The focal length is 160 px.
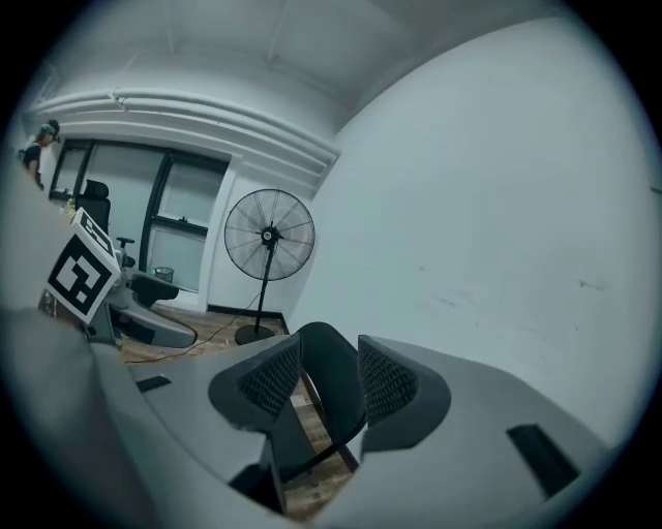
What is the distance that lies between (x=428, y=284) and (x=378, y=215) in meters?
0.450

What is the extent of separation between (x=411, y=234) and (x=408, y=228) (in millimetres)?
30

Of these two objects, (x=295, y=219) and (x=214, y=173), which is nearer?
(x=295, y=219)

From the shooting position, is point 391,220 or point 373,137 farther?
point 373,137

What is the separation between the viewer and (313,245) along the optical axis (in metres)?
1.466

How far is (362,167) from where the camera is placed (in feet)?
3.321

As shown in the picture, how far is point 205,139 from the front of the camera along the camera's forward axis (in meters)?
1.146

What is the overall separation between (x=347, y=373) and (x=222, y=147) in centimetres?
217.0

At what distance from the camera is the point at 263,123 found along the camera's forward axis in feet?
3.646

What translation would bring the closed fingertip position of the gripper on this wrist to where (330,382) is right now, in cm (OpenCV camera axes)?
(0.6, 29.9, 28.5)

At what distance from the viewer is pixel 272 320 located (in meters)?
1.867

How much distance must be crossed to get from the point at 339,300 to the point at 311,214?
116.3cm

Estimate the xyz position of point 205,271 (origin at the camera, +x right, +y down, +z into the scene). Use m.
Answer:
(-1.386, 0.095, 1.455)

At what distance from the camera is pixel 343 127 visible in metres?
1.529

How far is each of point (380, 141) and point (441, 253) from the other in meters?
0.903

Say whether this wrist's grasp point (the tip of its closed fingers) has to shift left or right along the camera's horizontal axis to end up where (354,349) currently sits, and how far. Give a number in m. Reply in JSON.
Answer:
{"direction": "right", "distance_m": 0.077}

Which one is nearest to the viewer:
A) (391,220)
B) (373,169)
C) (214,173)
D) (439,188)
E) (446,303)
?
(446,303)

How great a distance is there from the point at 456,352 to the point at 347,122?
7.439ft

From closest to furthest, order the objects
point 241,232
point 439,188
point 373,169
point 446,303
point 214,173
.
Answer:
1. point 446,303
2. point 439,188
3. point 373,169
4. point 241,232
5. point 214,173

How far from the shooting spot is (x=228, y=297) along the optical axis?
162.5 cm

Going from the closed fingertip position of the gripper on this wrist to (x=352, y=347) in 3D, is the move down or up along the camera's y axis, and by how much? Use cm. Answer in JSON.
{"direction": "down", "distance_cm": 20.6}

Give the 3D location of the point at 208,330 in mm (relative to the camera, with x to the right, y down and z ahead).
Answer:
(-1221, 675, 1253)

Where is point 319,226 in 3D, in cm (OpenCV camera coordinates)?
(-11.3, -34.4, 146.9)

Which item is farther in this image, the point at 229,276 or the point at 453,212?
the point at 229,276

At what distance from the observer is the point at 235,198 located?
1.494 meters

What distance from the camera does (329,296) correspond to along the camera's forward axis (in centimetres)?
103.5

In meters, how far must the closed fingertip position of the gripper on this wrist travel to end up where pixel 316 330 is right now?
0.500
